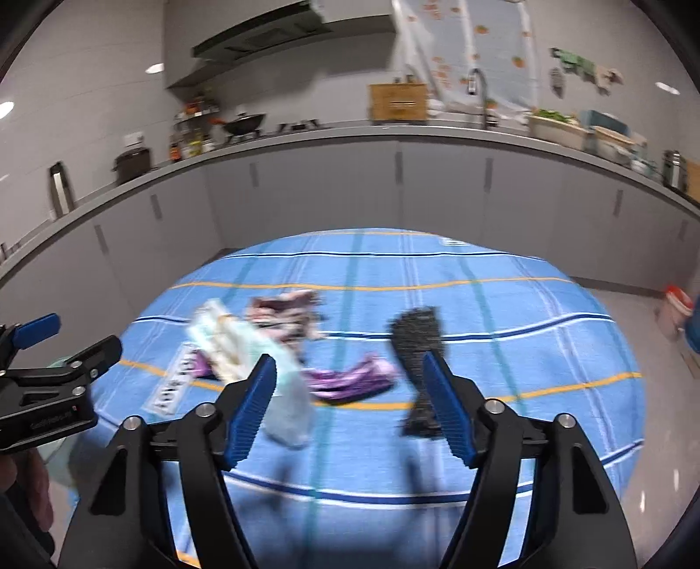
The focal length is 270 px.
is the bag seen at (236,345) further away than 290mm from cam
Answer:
no
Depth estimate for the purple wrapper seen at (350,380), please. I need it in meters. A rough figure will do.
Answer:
0.20m
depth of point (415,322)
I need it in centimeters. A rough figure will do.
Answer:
23cm
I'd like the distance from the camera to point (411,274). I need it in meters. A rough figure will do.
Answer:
0.35m
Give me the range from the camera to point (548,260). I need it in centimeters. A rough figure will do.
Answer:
116cm
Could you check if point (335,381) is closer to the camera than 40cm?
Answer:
yes
